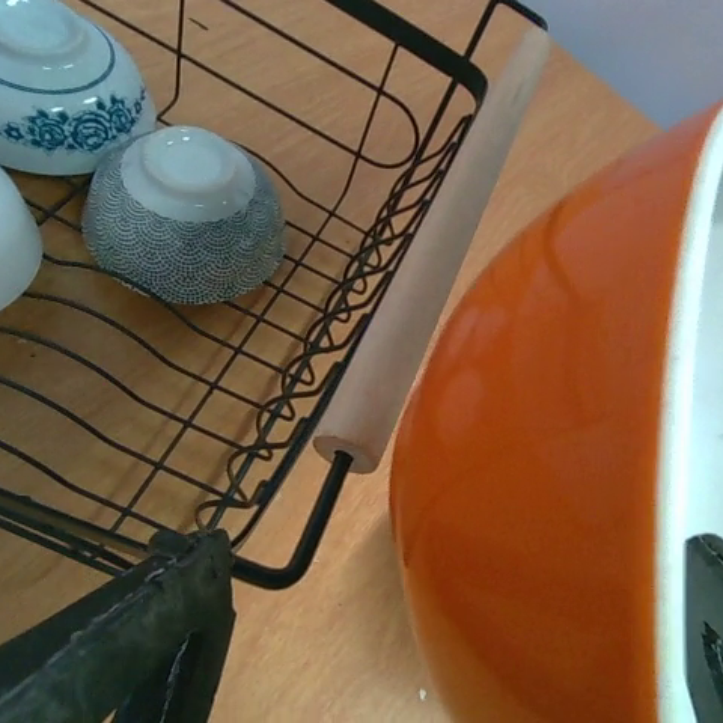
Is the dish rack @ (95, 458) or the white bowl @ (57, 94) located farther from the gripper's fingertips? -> the white bowl
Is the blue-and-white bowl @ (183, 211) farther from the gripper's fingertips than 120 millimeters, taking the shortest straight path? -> yes
